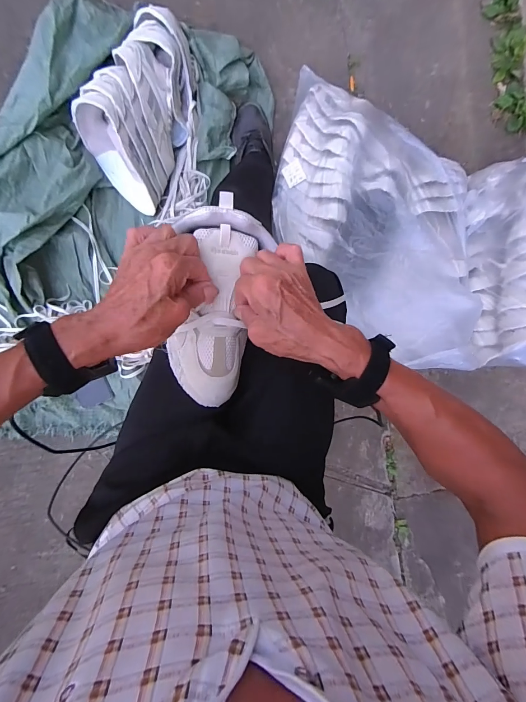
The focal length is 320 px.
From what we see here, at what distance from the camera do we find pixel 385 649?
193 mm

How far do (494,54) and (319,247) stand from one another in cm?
81.7

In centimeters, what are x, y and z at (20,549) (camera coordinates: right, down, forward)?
(-56.9, 46.6, 74.3)

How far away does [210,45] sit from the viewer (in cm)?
68.8

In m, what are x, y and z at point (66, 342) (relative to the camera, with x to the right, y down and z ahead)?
(-0.154, -0.007, 0.250)

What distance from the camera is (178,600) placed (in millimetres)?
200

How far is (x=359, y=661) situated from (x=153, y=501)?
0.877ft

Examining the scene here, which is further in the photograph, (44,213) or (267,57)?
(267,57)

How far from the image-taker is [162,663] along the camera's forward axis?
16.6 cm

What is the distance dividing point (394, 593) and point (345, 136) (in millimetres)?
727

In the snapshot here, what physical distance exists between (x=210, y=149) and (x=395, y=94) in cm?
54.9

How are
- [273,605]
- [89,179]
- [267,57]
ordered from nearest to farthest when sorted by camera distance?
[273,605], [89,179], [267,57]

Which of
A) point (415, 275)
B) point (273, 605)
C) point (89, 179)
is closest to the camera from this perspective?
point (273, 605)

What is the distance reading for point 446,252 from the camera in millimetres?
660

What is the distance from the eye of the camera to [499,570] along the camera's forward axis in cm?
23.9

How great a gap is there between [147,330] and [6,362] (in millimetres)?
101

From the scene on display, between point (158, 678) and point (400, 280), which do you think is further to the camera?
point (400, 280)

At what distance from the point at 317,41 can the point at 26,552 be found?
142.9 centimetres

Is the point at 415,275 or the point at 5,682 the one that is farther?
the point at 415,275

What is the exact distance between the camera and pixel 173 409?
1.416ft

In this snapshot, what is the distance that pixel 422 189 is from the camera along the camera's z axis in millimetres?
665

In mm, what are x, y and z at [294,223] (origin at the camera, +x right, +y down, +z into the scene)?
(65, -265, 666)

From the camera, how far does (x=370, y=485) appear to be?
2.936ft
